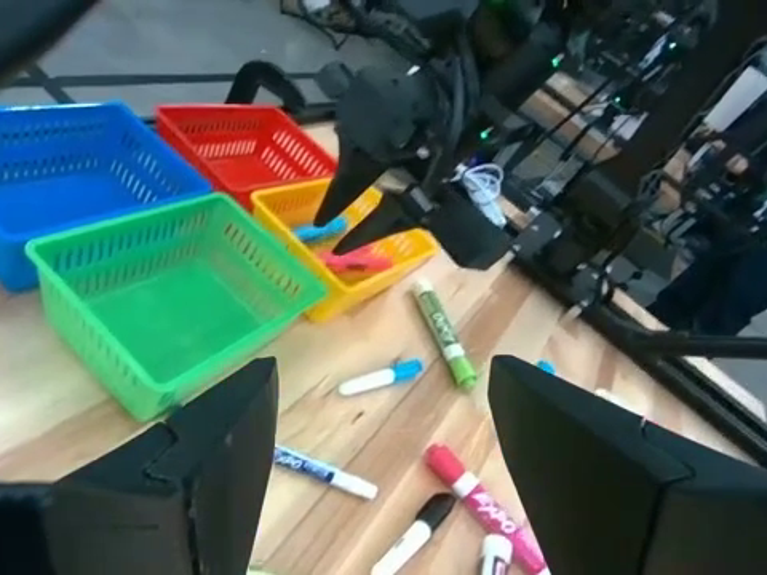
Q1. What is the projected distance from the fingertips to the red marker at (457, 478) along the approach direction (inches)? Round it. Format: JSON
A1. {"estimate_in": 8}

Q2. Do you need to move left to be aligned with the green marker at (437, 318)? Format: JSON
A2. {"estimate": false}

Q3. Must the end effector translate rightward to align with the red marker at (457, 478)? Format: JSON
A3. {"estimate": true}

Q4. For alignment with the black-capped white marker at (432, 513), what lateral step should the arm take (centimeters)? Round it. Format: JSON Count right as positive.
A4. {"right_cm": 5}

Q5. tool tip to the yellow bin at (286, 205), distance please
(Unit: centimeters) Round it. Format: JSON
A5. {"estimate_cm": 35}

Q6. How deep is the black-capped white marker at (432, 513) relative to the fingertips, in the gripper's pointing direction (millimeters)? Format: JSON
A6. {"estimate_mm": 165}

